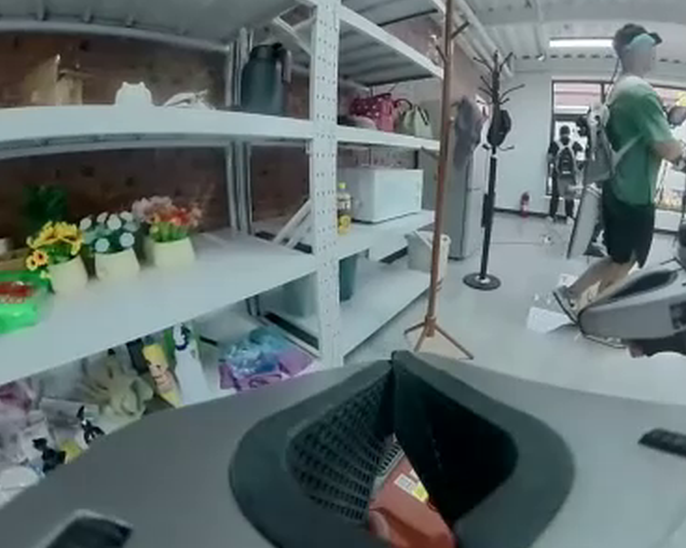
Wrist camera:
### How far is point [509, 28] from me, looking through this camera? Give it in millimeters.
That's 2491 mm.

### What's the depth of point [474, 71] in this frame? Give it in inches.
The camera is 126.0 in from point [474, 71].

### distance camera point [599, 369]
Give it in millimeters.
Maybe 1027 mm.

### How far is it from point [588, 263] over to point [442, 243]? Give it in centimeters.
My estimate is 185.5 cm.

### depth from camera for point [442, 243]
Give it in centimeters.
The camera is 177.1 cm from point [442, 243].

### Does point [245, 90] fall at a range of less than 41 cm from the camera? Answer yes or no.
no

